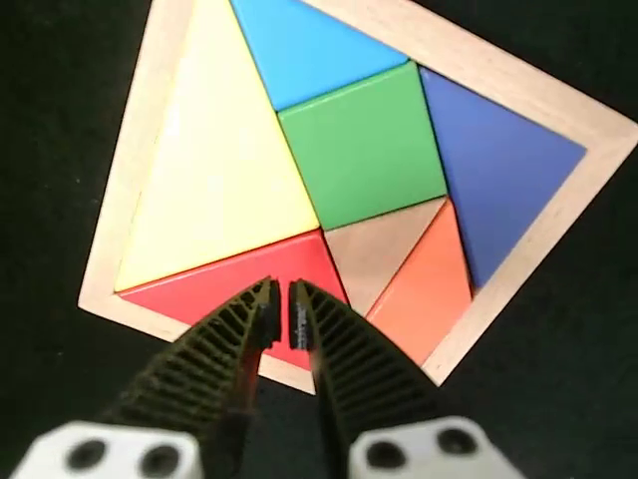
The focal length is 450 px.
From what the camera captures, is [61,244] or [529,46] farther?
[61,244]

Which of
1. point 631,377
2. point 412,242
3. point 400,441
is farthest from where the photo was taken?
point 631,377

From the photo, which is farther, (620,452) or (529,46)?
(620,452)

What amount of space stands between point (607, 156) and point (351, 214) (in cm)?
7.2

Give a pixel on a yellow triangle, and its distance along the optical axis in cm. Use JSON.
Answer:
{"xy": [214, 170], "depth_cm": 12.9}

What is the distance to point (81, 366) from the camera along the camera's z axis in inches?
6.53

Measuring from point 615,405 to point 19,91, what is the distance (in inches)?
8.83

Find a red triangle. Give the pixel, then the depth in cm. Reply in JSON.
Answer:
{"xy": [290, 261], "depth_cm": 13.8}

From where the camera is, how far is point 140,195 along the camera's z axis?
0.433 feet

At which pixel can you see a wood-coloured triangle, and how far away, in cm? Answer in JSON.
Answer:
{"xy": [374, 250], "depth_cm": 14.0}

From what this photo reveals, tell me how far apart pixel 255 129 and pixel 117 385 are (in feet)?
0.371

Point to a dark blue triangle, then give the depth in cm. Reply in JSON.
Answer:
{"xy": [493, 170], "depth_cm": 12.7}

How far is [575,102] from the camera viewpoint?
0.390 ft

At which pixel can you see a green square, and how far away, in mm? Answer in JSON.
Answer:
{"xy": [364, 150], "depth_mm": 125}

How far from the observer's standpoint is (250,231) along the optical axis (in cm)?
13.6

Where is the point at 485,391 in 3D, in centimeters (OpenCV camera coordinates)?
(6.4, 5.9, 16.8)

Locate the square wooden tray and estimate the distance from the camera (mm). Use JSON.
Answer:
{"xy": [528, 97], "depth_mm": 119}

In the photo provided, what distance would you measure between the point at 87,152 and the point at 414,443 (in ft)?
0.375

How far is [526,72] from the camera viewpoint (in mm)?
116

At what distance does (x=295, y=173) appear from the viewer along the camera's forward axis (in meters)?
0.128

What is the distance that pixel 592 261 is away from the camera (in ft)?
0.469

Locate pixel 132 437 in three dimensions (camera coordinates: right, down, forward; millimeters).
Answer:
(-30, 34, 75)

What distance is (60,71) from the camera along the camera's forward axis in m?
0.121
